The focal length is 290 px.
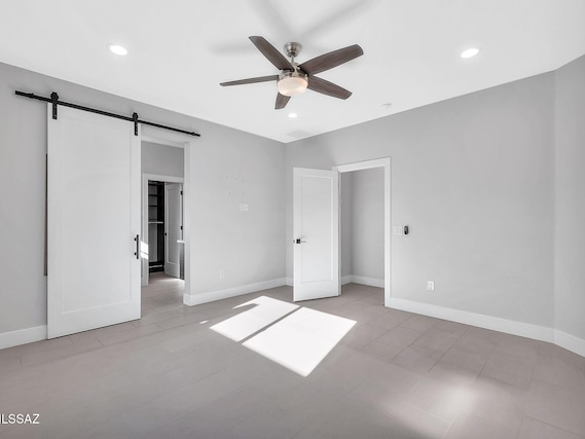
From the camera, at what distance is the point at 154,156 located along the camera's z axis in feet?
19.1

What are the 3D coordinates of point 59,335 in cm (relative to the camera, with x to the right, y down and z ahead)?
(-251, 125, 303)

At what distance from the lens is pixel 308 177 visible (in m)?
4.80

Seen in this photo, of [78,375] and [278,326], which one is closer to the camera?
[78,375]

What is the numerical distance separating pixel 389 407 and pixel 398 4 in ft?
9.19

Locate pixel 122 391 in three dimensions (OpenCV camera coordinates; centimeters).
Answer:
(-126, 127, 211)

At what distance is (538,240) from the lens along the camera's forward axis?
10.7 ft

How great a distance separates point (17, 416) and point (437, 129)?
16.0ft

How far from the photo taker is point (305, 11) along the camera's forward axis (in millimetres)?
2153

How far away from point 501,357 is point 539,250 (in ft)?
4.10

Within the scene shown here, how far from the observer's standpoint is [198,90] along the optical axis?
345 cm

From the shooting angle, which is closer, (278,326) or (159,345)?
(159,345)

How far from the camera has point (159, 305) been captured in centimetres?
426

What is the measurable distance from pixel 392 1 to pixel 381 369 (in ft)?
9.32

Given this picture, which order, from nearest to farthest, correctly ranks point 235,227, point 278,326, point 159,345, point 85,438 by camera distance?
1. point 85,438
2. point 159,345
3. point 278,326
4. point 235,227

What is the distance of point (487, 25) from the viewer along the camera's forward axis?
2369mm

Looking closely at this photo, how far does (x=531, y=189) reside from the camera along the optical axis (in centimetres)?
329

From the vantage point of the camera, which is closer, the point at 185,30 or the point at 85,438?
the point at 85,438

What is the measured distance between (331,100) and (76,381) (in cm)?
386

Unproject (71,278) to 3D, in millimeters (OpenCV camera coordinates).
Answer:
(-2450, 647, 3129)

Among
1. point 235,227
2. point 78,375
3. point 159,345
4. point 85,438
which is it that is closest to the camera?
point 85,438

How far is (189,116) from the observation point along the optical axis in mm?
4264

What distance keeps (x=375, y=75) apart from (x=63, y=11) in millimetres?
2784
